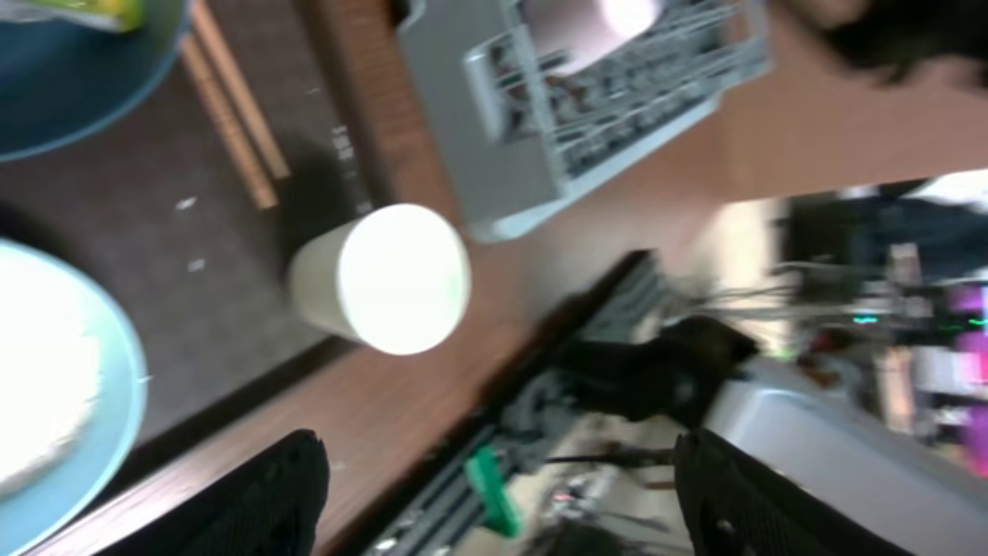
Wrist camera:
Query: How far should I advance the hand so its fingertips are level with the blue plate @ (81,71)?
A) 6.6 in B) 2.5 in C) 10.6 in D) 4.1 in
Result: A
Query: L/R offset to the blue plate @ (81,71) from the tips?
A) 7.3 in right B) 7.3 in left
Result: B
Query: Must the end effector translate rightward to align with the cup @ (378,275)?
A) No B) Yes
Result: A
Query: How much distance separates the camera from the cup @ (378,275)?
A) 17.9 in B) 5.2 in C) 33.4 in D) 9.6 in
Result: D
Query: Which way in the onboard image, up or down, gets the tool pointing at the blue plate @ (81,71)?
A) down B) up
Result: B
